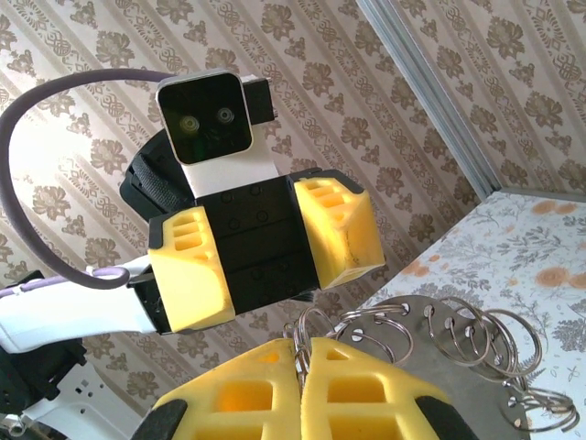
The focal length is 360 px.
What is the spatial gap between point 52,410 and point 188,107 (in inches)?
15.92

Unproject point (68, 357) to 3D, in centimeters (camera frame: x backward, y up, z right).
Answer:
(-41.1, -15.9, -26.4)

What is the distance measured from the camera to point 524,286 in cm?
52.7

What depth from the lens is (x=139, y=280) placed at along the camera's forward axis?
11.59 inches

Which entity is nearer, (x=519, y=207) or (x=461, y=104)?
(x=519, y=207)

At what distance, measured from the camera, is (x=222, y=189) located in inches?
7.96

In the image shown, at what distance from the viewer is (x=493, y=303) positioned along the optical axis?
54.0cm

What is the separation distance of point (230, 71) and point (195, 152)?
4.5 cm

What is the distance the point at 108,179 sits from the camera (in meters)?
0.696

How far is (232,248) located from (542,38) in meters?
0.559

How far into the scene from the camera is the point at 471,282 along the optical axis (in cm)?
60.6

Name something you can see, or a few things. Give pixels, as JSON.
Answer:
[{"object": "keyring", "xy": [458, 340]}]

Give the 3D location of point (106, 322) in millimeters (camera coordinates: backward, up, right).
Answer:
(-319, -92, -170)

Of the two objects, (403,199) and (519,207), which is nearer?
(519,207)

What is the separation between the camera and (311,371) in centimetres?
7.2

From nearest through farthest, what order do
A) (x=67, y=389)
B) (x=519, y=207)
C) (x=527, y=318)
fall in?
(x=67, y=389) < (x=527, y=318) < (x=519, y=207)

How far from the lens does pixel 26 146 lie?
2.159ft

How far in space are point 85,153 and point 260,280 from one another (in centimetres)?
63.6
